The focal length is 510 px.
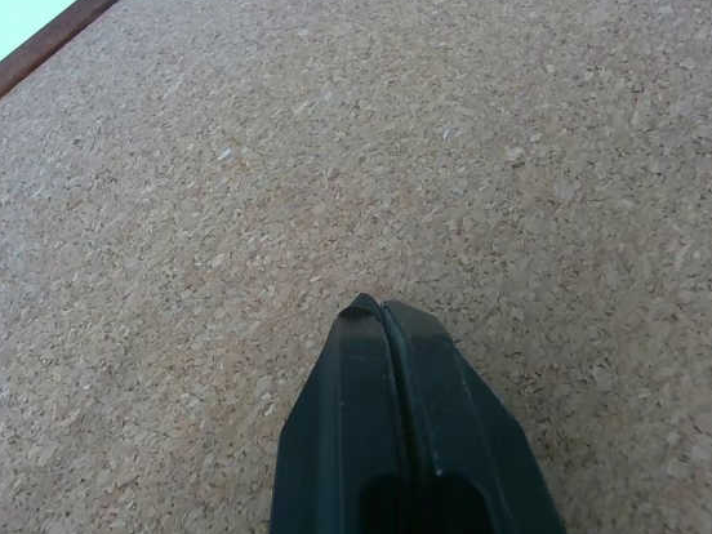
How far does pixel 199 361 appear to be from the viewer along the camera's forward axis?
0.11 m

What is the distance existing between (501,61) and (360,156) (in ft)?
0.16

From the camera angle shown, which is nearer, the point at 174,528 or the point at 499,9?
the point at 174,528

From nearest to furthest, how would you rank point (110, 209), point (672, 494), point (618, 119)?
point (672, 494) < point (618, 119) < point (110, 209)

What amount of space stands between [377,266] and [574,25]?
0.09m

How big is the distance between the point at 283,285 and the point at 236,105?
0.228 ft

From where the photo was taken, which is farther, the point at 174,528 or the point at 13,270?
the point at 13,270

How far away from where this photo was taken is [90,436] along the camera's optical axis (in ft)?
0.35

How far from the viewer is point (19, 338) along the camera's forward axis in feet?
0.41

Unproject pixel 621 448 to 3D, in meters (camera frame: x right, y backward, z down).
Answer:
(0.045, -0.087, 0.031)

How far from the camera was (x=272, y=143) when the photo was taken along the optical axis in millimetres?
143

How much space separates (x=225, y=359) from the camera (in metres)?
0.11

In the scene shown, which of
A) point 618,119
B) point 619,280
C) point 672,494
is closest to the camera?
point 672,494

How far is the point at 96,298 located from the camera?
0.418 feet

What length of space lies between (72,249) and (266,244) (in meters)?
0.06

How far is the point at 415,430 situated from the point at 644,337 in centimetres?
5.5

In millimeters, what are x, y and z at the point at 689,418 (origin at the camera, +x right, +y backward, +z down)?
(57, -87, 26)

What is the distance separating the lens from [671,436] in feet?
0.28

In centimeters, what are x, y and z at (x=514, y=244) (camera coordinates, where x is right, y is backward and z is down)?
(3.4, -11.1, -0.5)

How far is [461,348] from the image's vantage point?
0.334ft

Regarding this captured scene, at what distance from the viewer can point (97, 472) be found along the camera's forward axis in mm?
103

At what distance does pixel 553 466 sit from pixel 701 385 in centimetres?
3.0

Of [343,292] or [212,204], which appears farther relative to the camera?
[212,204]
